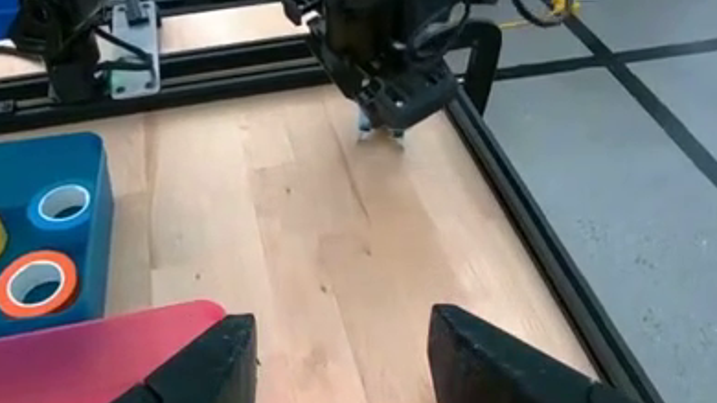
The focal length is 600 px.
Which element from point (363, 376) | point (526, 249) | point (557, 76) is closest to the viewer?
point (363, 376)

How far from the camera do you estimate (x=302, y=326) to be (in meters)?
0.435

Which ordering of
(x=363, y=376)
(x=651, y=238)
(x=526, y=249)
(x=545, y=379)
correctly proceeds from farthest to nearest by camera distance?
(x=651, y=238) → (x=526, y=249) → (x=363, y=376) → (x=545, y=379)

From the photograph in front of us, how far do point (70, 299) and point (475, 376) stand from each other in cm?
40.8

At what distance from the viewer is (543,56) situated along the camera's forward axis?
226.2 cm

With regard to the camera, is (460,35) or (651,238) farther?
(651,238)

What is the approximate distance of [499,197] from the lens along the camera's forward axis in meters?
0.536

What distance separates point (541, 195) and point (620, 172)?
0.268 meters

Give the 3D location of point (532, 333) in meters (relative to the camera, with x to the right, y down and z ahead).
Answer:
(0.123, 0.095, 0.441)

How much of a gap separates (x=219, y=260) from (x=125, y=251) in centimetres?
8.1

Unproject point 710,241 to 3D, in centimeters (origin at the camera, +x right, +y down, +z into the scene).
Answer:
(90.9, 10.8, 166.5)

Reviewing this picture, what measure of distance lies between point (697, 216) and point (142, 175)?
1630mm

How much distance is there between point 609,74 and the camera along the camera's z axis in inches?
86.13

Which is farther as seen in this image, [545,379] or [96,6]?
[96,6]

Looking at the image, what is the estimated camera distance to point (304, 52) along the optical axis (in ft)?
2.175

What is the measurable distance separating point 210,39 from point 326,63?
8.88 inches

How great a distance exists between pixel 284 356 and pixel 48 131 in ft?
1.172

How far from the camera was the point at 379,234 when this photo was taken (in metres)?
0.501

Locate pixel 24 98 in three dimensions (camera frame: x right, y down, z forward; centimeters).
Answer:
(-35.4, -11.0, 59.4)

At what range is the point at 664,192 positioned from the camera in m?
1.786

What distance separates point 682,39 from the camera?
2.361 m

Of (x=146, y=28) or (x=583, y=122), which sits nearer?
(x=146, y=28)

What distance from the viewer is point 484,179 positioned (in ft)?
1.806
